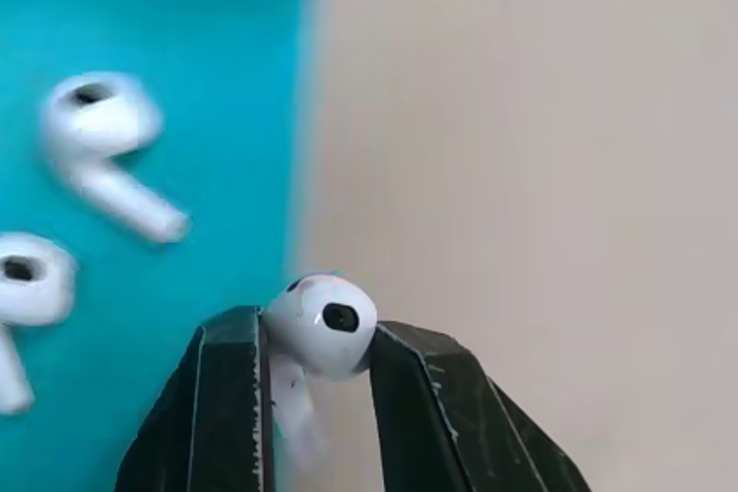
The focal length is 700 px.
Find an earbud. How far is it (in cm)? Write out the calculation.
Location: (96, 119)
Opposite edges: (87, 73), (127, 223)
Apparent size = sqrt((127 - 87)^2 + (223 - 73)^2) = 155 px
True size: about 2.7 cm
Distance = focal length * true size / apparent size = 700 * 2.7 / 155 = 12.2 cm
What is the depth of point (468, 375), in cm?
7.7
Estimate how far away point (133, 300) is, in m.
0.129
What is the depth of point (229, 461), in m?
0.065
